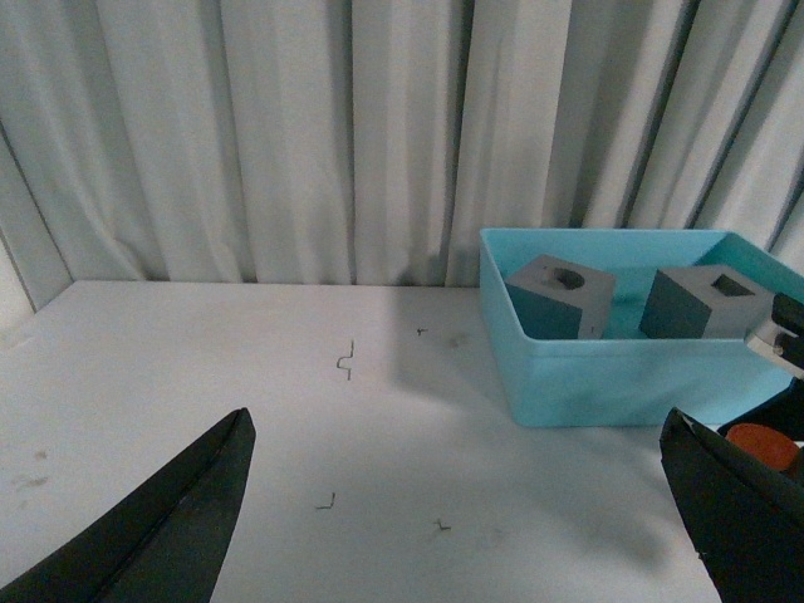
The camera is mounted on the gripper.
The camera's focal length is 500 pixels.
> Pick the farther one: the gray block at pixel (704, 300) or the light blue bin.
The gray block, I'd say.
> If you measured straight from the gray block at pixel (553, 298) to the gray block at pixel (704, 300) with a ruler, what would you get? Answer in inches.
The distance is about 6.0 in.
